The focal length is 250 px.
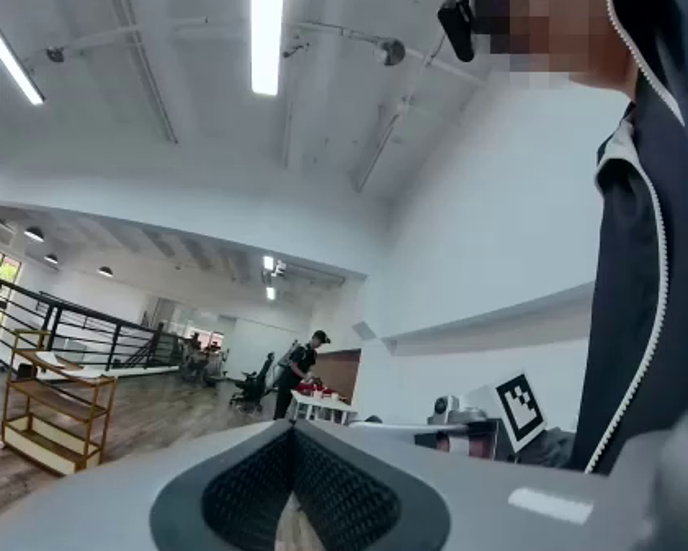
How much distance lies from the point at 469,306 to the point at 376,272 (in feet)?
4.48

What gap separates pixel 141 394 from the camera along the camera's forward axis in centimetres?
262.3

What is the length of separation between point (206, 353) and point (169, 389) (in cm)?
162.1

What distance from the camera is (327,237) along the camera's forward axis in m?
2.66

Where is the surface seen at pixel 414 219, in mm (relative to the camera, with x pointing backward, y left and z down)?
(-2306, -651, -513)

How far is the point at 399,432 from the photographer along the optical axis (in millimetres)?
197

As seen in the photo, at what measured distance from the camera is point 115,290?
15.806 feet

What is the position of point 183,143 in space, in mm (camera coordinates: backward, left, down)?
(-2603, 1970, -1797)

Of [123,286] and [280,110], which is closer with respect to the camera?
[280,110]

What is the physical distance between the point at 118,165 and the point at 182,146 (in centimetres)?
91.9

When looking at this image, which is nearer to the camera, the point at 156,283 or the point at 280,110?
the point at 280,110

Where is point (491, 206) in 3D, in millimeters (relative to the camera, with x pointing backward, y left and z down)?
(-1374, -853, -401)

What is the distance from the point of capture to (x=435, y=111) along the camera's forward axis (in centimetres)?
189.2

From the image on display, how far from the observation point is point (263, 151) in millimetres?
2817

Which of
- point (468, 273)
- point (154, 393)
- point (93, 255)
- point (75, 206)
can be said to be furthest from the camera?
point (93, 255)

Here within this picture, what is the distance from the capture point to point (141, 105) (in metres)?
2.19

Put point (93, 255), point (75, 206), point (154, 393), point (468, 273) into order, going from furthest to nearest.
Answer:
point (93, 255), point (154, 393), point (75, 206), point (468, 273)

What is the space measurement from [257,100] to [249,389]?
4824 mm

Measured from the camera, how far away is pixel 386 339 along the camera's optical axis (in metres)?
2.31

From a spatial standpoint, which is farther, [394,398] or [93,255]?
[93,255]

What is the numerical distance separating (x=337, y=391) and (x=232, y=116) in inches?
152.22

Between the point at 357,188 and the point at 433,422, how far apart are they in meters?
2.95

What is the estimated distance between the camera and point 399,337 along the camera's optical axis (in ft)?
7.04
